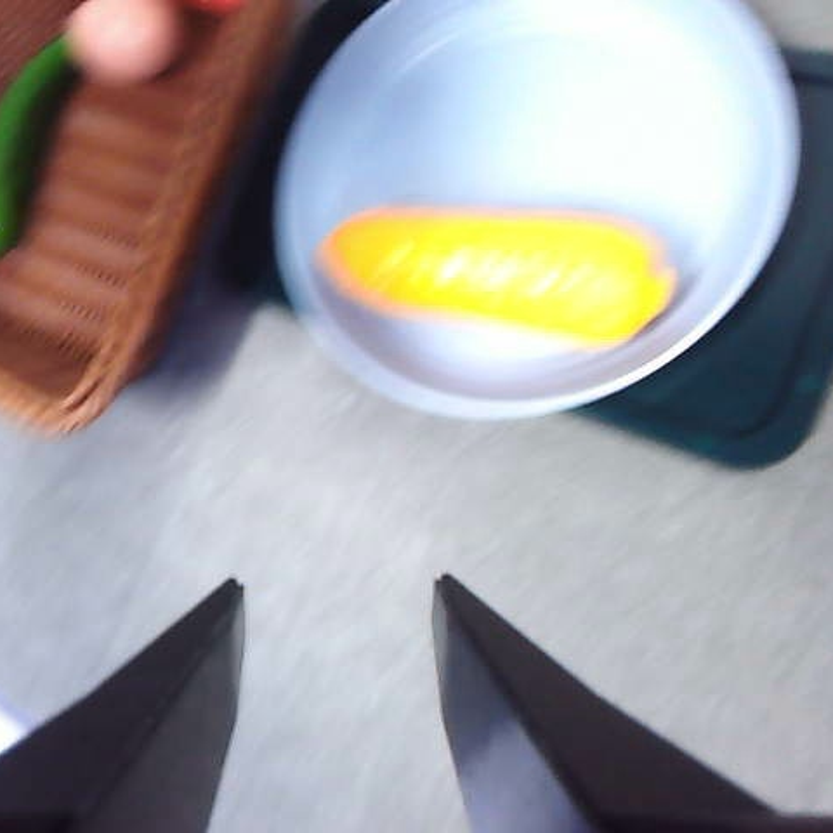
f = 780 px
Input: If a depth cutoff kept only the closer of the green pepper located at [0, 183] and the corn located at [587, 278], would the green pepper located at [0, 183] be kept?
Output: no
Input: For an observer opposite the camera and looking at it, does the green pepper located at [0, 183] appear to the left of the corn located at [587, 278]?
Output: no
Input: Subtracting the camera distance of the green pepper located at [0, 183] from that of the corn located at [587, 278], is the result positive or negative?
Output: negative
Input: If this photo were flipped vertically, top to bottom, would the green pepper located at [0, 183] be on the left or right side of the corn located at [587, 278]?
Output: left
